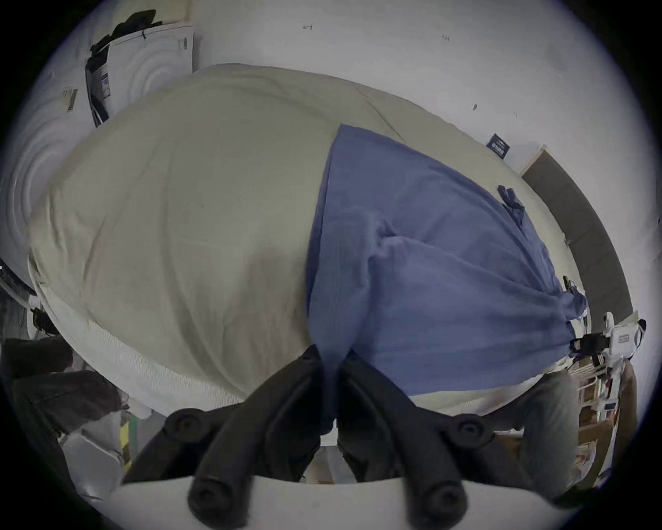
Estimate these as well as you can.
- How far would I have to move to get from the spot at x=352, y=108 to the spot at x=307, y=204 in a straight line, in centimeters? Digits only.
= 33.2
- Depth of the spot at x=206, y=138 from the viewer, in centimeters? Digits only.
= 19.4
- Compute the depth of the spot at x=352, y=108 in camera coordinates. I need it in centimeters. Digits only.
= 33.6
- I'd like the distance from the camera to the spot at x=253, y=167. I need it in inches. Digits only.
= 7.3
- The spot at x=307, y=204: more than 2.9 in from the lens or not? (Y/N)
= Y.
